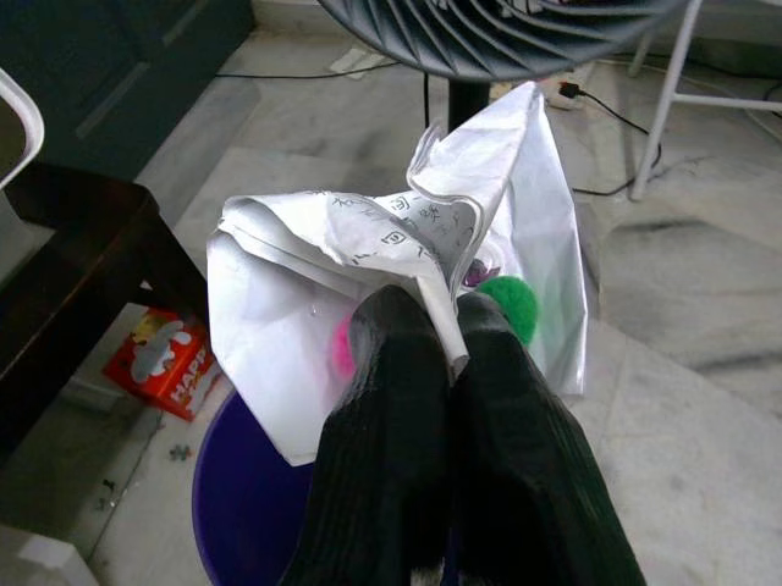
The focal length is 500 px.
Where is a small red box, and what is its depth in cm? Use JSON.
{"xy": [164, 363], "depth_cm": 72.6}
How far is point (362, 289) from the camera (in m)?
0.106
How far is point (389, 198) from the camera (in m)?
0.119
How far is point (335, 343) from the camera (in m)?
0.120
